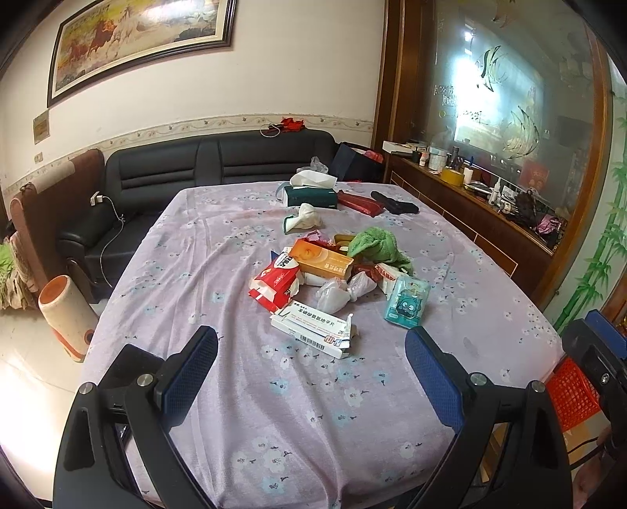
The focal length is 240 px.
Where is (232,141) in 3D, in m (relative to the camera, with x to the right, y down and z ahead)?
(-0.546, -0.825, 1.450)

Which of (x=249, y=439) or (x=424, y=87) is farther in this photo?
(x=424, y=87)

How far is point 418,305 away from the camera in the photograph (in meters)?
0.338

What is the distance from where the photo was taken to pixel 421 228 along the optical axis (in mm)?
650

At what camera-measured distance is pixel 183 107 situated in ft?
4.441

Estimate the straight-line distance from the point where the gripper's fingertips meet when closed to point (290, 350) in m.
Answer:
0.192

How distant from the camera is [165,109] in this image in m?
1.314

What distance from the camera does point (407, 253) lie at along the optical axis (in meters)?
0.528

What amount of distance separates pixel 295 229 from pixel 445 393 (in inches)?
20.77

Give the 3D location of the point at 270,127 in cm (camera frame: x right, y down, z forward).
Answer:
(-30.5, -97.7, 155.4)

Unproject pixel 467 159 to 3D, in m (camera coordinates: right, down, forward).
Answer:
(0.702, -0.456, 0.852)

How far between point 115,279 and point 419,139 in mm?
1979

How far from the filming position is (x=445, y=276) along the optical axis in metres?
0.459

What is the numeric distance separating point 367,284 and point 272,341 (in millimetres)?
170

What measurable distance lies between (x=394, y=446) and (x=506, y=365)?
245 millimetres

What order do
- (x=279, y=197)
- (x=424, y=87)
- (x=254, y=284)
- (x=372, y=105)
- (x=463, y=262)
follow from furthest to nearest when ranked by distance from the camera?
(x=372, y=105), (x=424, y=87), (x=279, y=197), (x=463, y=262), (x=254, y=284)

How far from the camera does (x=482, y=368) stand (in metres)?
0.275

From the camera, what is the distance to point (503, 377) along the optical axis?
0.254m

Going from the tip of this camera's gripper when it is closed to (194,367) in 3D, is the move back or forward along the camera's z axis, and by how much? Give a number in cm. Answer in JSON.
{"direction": "back", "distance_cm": 4.9}

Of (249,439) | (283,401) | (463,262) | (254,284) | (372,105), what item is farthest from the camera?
(372,105)

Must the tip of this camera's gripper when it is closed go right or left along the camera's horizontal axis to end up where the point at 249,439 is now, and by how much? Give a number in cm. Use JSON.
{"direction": "left", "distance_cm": 6.5}

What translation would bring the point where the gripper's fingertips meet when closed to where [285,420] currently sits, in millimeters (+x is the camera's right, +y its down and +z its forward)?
(-29, 138, 88)

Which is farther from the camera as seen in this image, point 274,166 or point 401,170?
point 274,166

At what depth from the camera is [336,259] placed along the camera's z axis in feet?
1.286

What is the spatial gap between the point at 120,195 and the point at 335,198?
161.6 centimetres

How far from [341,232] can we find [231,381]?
427mm
